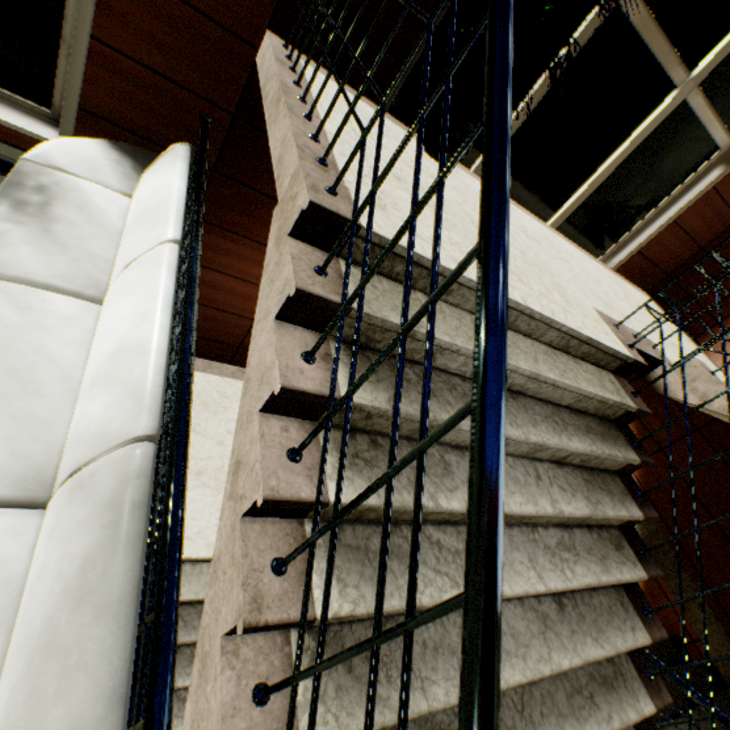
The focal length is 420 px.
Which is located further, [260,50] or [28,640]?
[260,50]

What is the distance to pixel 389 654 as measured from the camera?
1.52 m

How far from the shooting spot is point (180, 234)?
2028mm

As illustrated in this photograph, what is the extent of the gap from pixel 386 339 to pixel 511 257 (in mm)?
1416

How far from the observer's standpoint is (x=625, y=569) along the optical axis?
2410 mm

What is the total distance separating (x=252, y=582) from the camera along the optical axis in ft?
4.12

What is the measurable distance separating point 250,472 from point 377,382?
1.85ft

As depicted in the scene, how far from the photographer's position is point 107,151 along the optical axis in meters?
2.93

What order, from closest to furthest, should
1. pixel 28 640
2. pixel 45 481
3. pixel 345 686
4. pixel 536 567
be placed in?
1. pixel 28 640
2. pixel 345 686
3. pixel 45 481
4. pixel 536 567

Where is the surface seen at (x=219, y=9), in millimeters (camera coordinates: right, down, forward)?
(-989, -2431, 2872)

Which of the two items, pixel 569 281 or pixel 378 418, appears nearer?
pixel 378 418

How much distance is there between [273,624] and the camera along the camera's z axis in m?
1.22

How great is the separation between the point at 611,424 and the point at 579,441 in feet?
2.10

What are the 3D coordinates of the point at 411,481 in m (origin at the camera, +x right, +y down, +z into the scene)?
(0.18, 0.45, 1.64)

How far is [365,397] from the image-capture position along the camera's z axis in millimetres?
1532

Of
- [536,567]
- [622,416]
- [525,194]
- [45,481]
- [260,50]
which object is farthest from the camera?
[525,194]

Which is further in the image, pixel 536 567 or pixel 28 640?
pixel 536 567

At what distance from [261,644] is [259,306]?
1171 mm

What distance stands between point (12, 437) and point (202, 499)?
2913mm

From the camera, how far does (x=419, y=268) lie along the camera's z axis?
186 cm

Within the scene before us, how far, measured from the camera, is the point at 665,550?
17.4 feet

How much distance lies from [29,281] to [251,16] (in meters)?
2.38

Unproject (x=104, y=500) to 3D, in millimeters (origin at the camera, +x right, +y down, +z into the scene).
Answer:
(-732, 382, 1201)
